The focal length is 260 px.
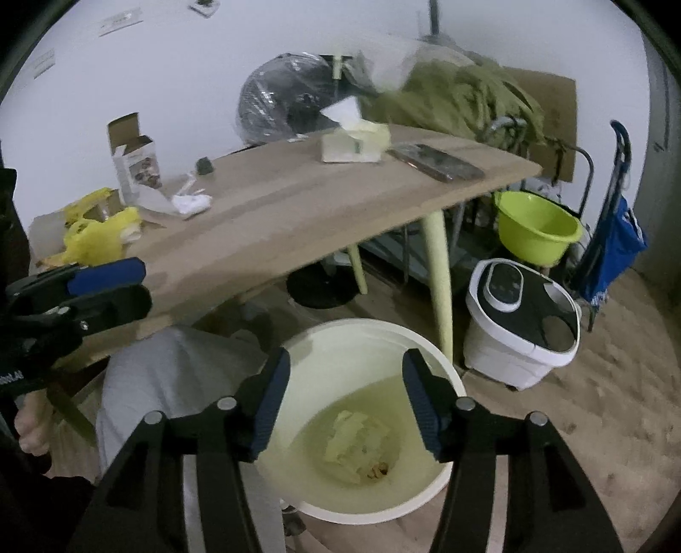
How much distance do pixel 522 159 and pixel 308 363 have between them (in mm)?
520

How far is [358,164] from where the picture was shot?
0.367 m

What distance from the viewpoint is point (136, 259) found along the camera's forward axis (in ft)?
0.429

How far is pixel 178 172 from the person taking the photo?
73.8 cm

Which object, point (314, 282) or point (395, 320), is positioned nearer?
point (395, 320)

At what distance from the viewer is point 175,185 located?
47.5 cm

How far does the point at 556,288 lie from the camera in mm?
647

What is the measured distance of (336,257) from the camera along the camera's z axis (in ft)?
3.937

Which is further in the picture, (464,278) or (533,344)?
(464,278)

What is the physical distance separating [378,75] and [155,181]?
79.9cm

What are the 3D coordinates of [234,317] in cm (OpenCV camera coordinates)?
(-51.5, 15.9, 113.8)

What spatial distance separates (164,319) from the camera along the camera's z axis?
173 mm

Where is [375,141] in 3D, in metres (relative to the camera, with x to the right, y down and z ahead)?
(0.046, -0.211, 0.344)

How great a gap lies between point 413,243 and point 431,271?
69.0cm

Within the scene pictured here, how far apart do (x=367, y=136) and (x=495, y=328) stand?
0.539m

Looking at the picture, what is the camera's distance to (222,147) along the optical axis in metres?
0.808

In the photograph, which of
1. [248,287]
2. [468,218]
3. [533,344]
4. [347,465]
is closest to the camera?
[248,287]
